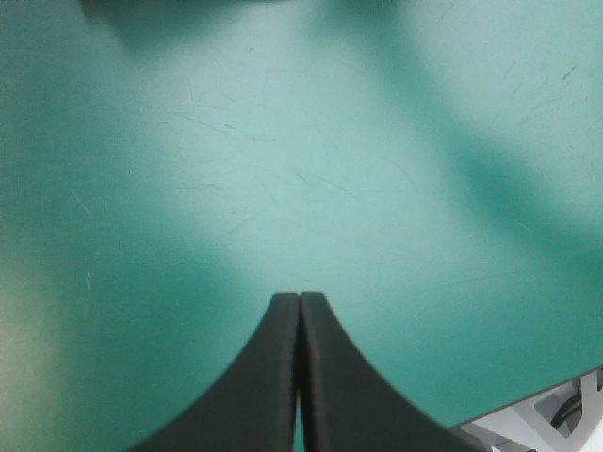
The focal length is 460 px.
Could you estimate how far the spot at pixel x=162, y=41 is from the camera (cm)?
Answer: approximately 32 cm
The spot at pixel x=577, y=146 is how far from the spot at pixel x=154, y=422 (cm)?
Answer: approximately 37 cm
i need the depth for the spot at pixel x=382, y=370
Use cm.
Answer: approximately 32 cm
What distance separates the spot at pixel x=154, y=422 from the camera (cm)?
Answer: approximately 29 cm
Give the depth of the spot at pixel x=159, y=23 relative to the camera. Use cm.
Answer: approximately 32 cm
